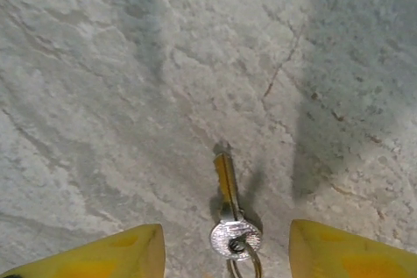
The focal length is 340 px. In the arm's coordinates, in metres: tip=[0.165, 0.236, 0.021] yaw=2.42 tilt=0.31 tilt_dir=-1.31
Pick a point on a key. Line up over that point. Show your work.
Key: pixel (230, 214)
Spot straight below the gripper: (234, 220)
Gap right in the picture ≈ -0.001 m
Gap up in the picture ≈ 0.002 m
Picture right, in the arm's axes = (cos(yaw), sin(yaw)) = (cos(2.42), sin(2.42)) = (-0.751, 0.661)
Picture up, in the arm's axes = (-sin(yaw), cos(yaw)) = (-0.661, -0.751)
Move = gap right * picture right + gap up * picture up = -0.001 * (-0.751, 0.661) + 0.002 * (-0.661, -0.751) = (-0.001, -0.002) m
Goal = tip + move = (0.165, 0.236) + (-0.001, -0.002) = (0.164, 0.234) m
Length of the move = sqrt((-0.001)^2 + (-0.002)^2) = 0.002 m
Lined up to begin with (within 0.02 m)? 0.002 < 0.02, so yes
